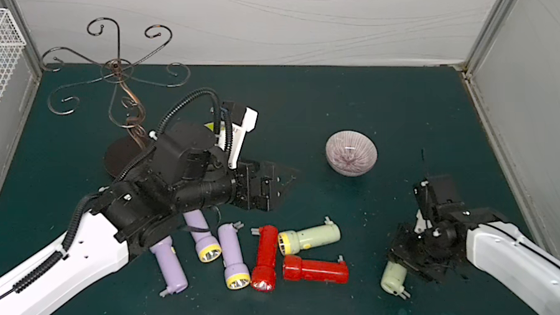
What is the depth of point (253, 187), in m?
0.621
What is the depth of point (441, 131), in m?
1.109
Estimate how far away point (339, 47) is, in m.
1.229
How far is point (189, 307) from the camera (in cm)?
84.3
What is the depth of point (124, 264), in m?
0.530
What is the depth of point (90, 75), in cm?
79.3
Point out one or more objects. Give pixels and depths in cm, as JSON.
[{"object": "red flashlight horizontal", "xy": [310, 271], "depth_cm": 84.7}, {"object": "copper wire jewelry stand", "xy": [162, 169], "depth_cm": 54.9}, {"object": "red flashlight upright", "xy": [264, 274], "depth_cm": 84.8}, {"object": "pink striped bowl", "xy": [353, 153], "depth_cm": 104.6}]
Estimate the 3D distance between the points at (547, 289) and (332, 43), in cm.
82.5
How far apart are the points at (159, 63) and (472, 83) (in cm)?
92.5
